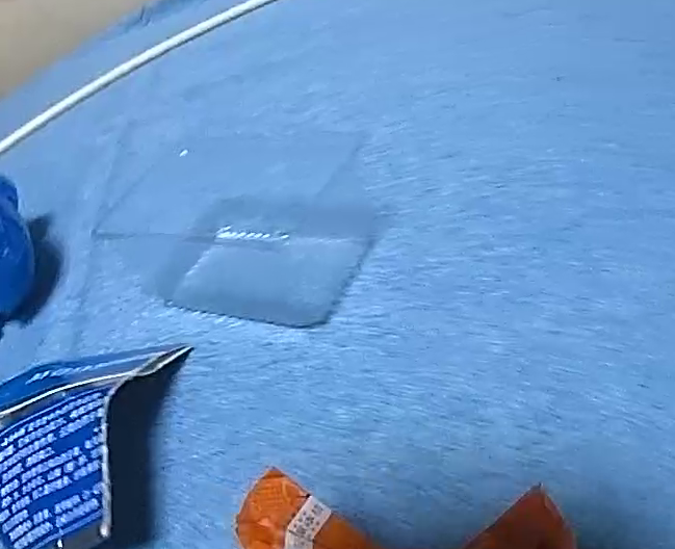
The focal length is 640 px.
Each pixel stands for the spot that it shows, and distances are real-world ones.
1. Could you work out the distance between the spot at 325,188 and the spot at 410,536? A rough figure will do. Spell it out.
Fifteen centimetres
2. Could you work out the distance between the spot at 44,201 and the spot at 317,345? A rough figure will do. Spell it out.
Twenty-three centimetres
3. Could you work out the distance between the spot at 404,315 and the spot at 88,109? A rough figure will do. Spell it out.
Thirty-four centimetres
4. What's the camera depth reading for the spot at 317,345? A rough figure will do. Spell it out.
Twenty centimetres
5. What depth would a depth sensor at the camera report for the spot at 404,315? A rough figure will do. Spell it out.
Twenty centimetres
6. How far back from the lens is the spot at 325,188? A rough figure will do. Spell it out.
Twenty-six centimetres
